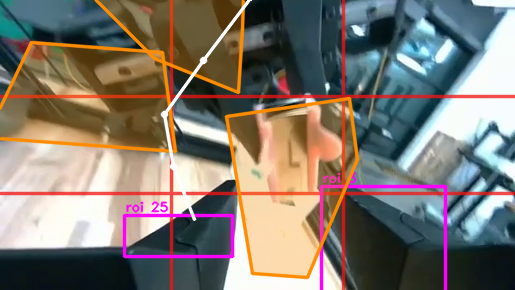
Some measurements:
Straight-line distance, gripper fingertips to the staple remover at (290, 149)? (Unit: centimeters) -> 2.3
